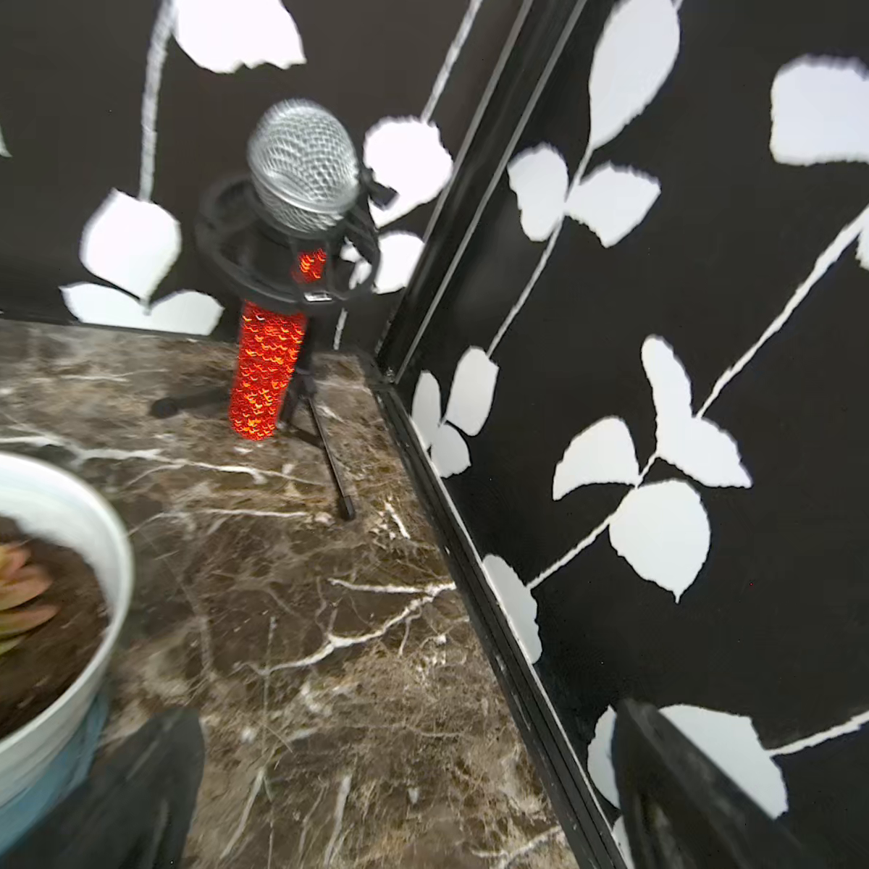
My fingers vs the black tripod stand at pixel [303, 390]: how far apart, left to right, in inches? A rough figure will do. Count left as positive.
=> +3
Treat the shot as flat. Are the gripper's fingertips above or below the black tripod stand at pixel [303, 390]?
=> below
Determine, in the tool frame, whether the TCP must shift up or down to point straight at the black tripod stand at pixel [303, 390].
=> down
